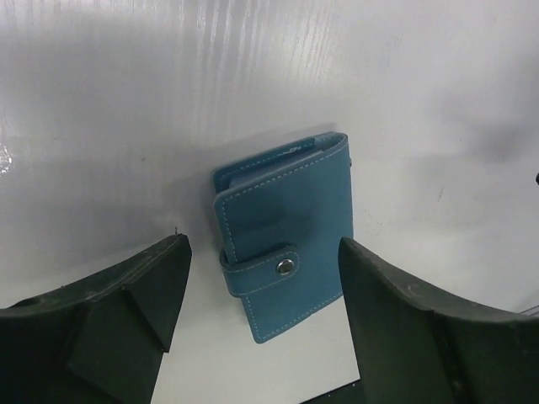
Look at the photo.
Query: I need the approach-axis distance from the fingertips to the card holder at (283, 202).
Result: The forward offset of the card holder from the gripper's fingertips along the approach axis is 0.018 meters.
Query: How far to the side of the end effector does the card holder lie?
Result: To be in line with the card holder, the fingertips should slide 0.009 meters right.
